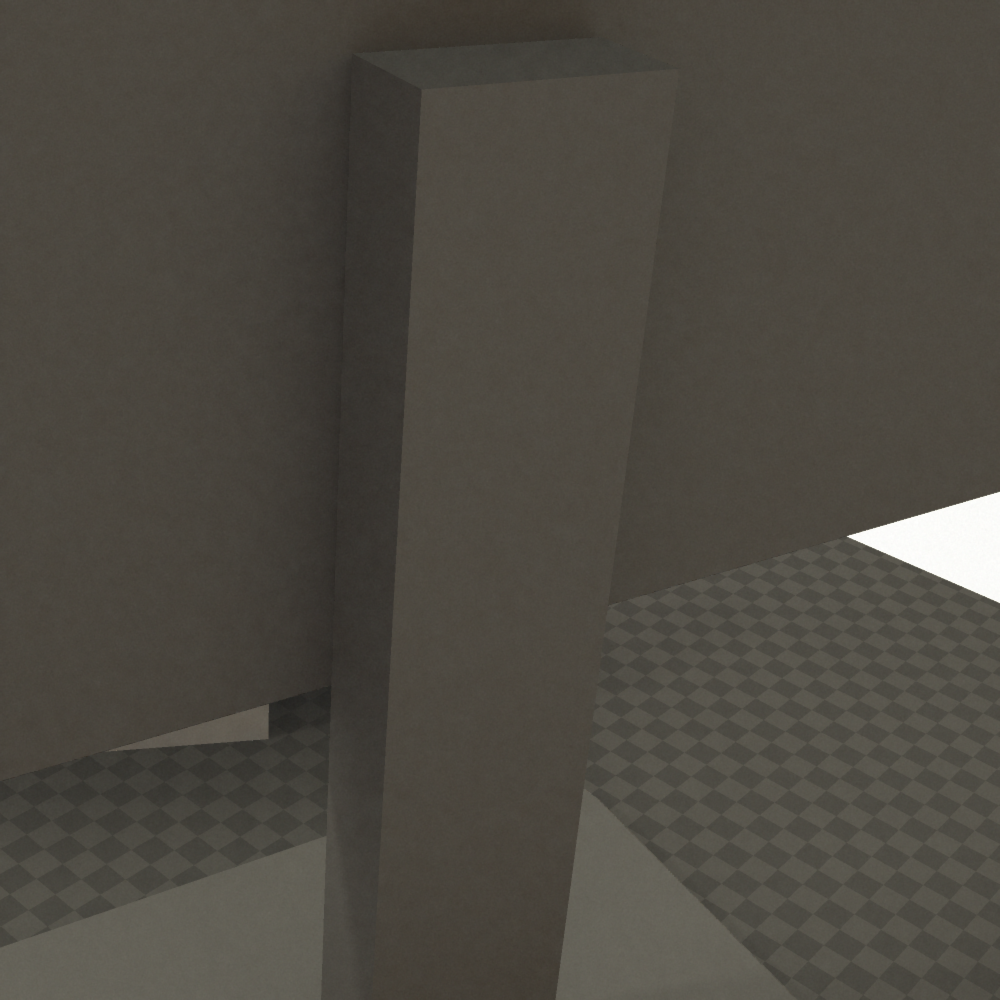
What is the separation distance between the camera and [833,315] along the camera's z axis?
1.263 ft

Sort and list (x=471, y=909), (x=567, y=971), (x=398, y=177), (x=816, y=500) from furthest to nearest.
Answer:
(x=567, y=971) → (x=816, y=500) → (x=471, y=909) → (x=398, y=177)

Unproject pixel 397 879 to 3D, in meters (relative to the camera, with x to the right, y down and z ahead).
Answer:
(-0.023, 0.085, 0.351)

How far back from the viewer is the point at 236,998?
43.8cm

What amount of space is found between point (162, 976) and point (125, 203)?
9.98 inches

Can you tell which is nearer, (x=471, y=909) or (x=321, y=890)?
(x=471, y=909)

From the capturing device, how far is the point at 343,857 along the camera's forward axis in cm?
36.3

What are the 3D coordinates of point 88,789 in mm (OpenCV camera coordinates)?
(-137, 97, 524)

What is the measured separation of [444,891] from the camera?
362mm

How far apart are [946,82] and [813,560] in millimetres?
351

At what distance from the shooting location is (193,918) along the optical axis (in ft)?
1.519

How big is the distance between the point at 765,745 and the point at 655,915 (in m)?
0.114

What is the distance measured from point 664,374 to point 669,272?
26mm

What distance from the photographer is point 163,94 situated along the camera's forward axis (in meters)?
0.267

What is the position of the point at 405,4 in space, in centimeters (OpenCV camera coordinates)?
(-1.7, -9.0, 28.4)

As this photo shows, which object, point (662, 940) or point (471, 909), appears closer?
point (471, 909)

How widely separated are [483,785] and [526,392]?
9.7 centimetres

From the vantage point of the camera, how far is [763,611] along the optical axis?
65.5 cm

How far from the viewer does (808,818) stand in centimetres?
54.0

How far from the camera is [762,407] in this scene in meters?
0.386

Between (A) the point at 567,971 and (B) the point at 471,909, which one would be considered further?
(A) the point at 567,971

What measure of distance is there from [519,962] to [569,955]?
0.075 m

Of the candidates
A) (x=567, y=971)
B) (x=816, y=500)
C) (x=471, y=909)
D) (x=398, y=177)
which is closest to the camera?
(x=398, y=177)
